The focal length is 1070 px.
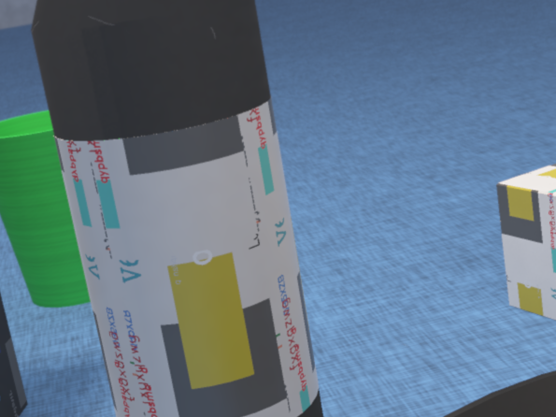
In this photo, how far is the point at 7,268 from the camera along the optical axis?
2.528ft

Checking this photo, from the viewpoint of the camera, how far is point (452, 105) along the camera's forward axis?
1.089 meters

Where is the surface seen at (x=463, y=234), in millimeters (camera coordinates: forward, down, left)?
(677, 16, -117)

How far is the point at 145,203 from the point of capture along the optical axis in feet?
1.128

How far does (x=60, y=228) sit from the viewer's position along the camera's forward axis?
647 mm

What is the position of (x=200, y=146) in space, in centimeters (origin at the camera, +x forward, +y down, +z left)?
(34.1, -2.0, 2.5)

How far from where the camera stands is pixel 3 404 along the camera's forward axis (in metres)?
0.499

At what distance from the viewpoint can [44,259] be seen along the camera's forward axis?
65.5cm

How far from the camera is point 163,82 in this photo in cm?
33.4

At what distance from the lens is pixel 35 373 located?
1.861 feet

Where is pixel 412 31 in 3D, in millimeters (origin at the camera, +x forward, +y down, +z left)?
(1743, -289, -219)

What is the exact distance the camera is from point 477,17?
1786 mm
